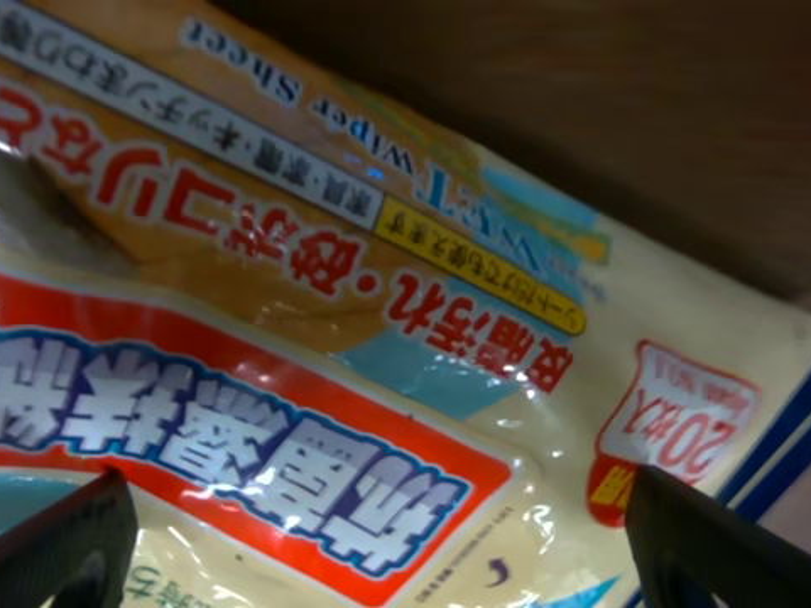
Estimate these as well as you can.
- How long is a straight line from the fingertips to the packet @ (381,363)?
- about 25 mm
